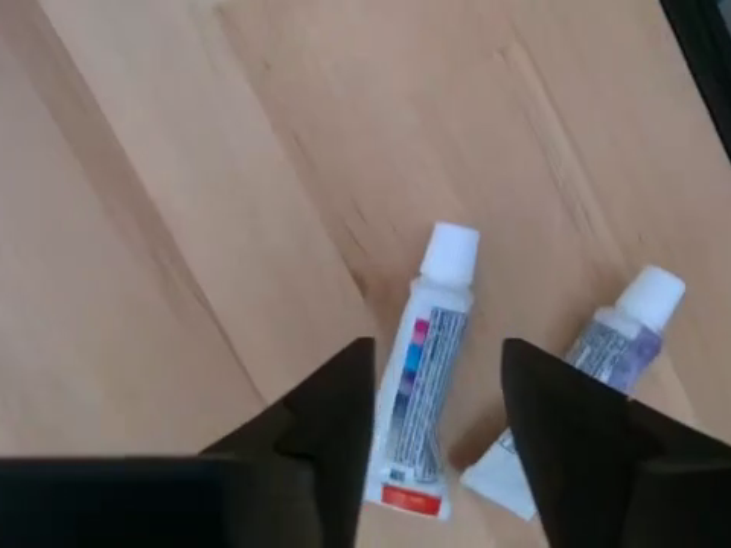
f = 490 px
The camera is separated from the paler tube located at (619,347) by 0.153 metres.
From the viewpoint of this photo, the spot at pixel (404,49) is 0.168 metres away.
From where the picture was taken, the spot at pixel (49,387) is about 0.163 metres away.
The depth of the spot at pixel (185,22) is 0.162 metres.
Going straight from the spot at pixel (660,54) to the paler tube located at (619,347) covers 0.112 metres.
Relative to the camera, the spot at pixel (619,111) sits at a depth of 0.175 metres.
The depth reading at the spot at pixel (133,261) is 0.163 metres.
